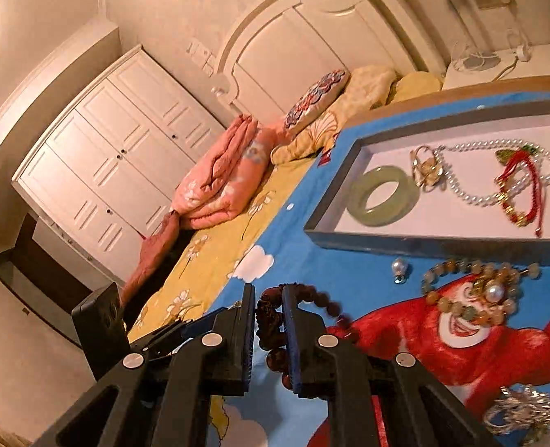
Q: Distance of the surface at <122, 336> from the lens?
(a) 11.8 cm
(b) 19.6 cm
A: (b) 19.6 cm
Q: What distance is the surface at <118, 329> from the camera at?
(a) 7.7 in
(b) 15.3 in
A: (a) 7.7 in
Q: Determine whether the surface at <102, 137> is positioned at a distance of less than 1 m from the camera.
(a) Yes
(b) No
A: (b) No
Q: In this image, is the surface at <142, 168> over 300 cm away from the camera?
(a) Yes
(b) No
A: (b) No
